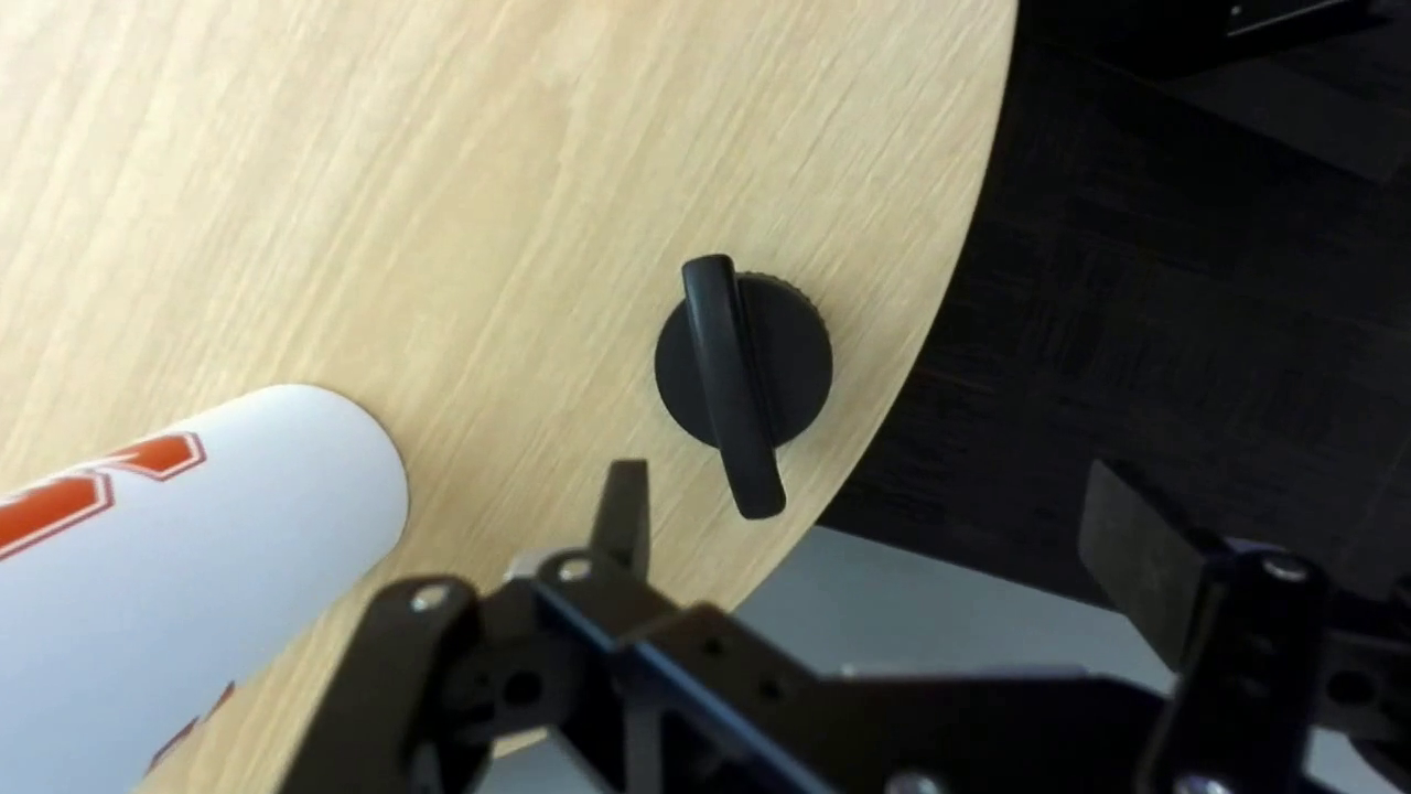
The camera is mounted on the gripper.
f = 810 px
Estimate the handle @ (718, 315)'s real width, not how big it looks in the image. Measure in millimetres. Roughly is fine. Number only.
19

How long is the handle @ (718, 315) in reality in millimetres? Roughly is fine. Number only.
91

